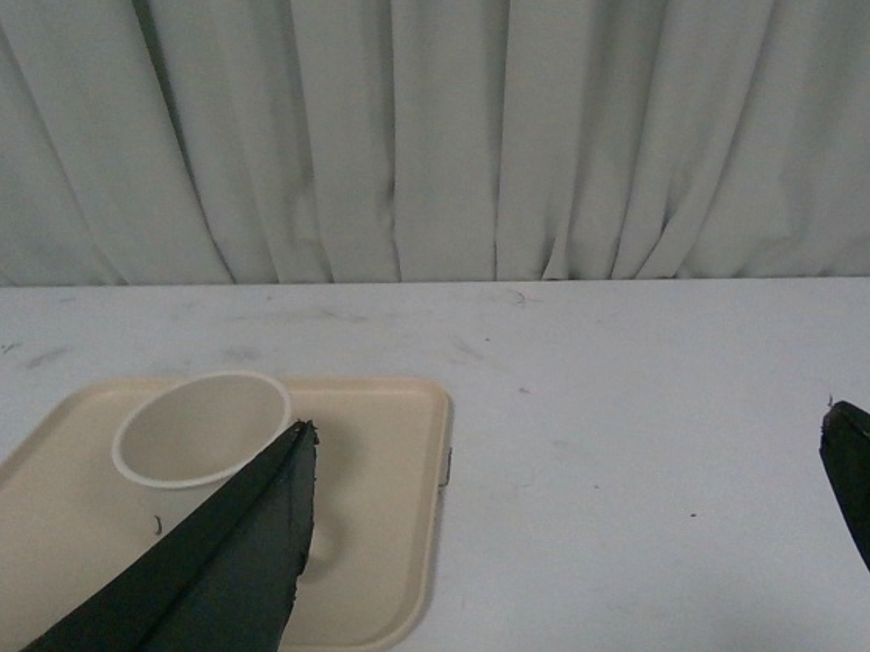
In gripper coordinates, how is the plate at (385, 495) offset from the fingertips?
left 82mm, down 260mm, forward 213mm
Determine the left-right offset of the mug at (203, 427) from the fingertips.
left 195mm
How far ahead of the fingertips is the mug at (203, 427), measured along the gripper's pointing direction?
220mm
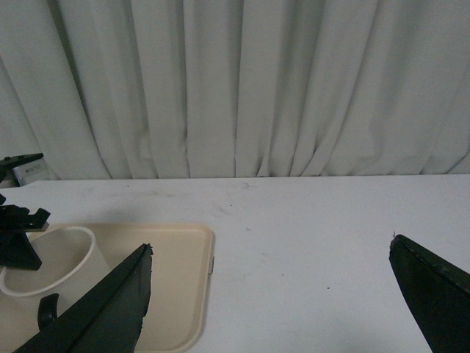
In gripper coordinates, how is the mug at (70, 254) offset from the fingertips?
left 206mm, down 181mm, forward 179mm
Determine the left-right offset of the plate at (176, 284) from the fingertips.
left 90mm
How far ahead of the fingertips is the plate at (176, 284), measured along the gripper's pointing direction?
201mm
